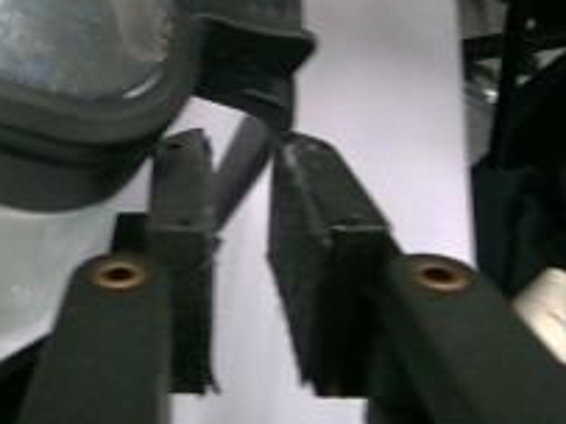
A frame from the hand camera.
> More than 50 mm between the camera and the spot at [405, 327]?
Yes.
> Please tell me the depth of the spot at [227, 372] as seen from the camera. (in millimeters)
157 mm.
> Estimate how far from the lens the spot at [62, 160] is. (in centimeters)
7.3 cm.
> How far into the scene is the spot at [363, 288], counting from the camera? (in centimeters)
8.1 cm.
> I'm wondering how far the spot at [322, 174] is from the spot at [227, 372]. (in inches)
3.3 in.
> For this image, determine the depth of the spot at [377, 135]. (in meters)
0.225 m.
